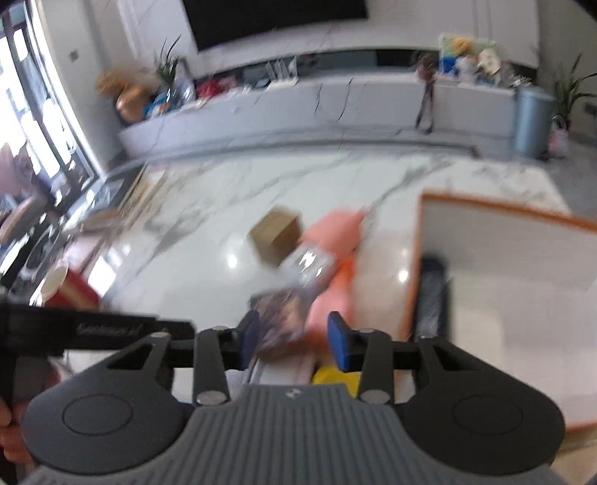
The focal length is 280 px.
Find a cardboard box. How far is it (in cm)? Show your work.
Position in the image: (276, 234)
Opposite edges: (258, 254), (297, 213)
Size in the image = sqrt((297 - 258)^2 + (254 - 213)^2) = 57 px
Real size ≈ 7.4 cm
Distance = focal length * real size / size in the image = 280 * 7.4 / 57 = 36.4 cm
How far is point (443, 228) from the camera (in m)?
0.274
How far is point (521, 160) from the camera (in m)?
1.129
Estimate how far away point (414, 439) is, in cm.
4.1
